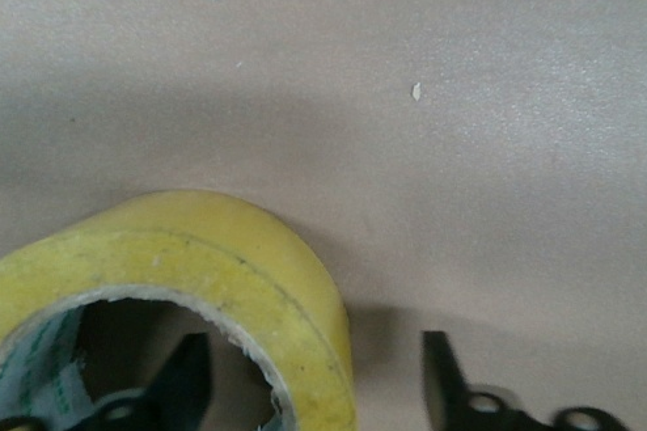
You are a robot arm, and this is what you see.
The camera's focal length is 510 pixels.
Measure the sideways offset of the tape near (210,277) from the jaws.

left 2.0 cm

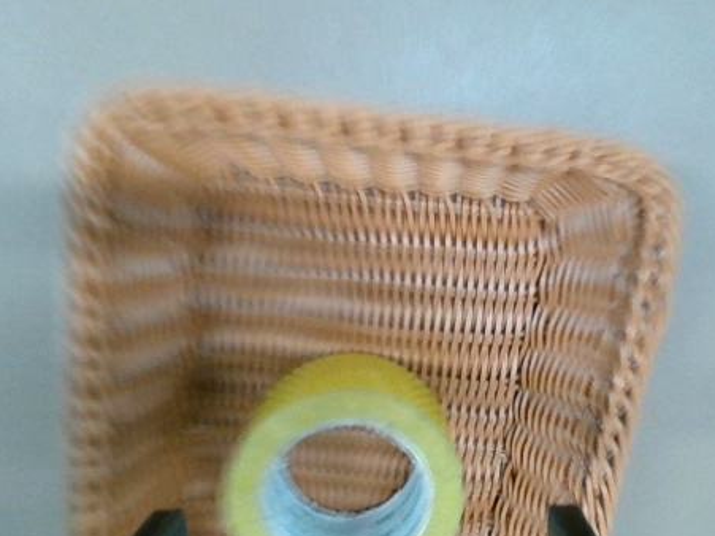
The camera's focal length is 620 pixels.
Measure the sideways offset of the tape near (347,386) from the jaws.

left 1.5 cm

